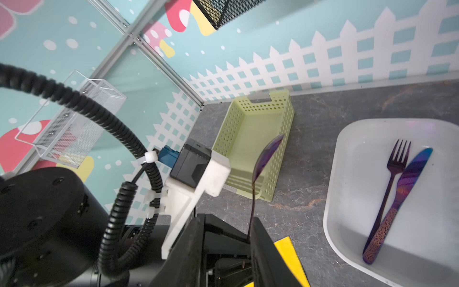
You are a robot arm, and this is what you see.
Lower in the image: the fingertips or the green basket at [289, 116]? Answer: the fingertips
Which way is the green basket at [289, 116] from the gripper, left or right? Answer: right
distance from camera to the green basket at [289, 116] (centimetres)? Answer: around 46.3 centimetres
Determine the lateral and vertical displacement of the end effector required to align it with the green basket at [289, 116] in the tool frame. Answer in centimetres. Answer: 19.0 centimetres to the right and 7.2 centimetres down
